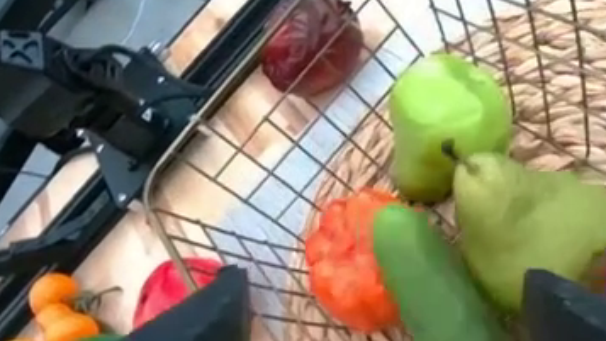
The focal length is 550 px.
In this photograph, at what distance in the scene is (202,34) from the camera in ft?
2.19

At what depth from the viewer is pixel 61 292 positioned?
53.6 centimetres

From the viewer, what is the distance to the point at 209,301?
88 millimetres

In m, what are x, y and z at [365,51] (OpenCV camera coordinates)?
(0.056, -0.104, 0.484)

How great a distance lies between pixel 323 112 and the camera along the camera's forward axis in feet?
1.53

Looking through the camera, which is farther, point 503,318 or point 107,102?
point 107,102

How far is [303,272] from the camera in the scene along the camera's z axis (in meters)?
0.39

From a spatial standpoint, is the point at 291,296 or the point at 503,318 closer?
the point at 503,318

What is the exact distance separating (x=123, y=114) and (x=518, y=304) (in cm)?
42.0

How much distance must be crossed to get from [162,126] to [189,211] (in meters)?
0.10

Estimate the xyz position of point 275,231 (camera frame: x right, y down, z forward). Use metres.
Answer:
(-0.021, 0.050, 0.445)

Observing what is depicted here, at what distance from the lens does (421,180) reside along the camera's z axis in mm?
329

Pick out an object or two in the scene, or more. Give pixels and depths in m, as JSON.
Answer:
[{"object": "cucumber", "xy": [440, 309], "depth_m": 0.245}, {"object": "orange fruit", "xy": [347, 260], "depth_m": 0.300}, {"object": "green pear", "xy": [533, 226], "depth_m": 0.231}, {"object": "green apple", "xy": [445, 116], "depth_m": 0.300}]

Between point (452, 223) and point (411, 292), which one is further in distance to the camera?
point (452, 223)

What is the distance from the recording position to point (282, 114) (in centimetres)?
51.3

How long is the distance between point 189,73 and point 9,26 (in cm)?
31.9

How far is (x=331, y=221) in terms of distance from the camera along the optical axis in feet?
1.04

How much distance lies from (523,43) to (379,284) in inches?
8.13
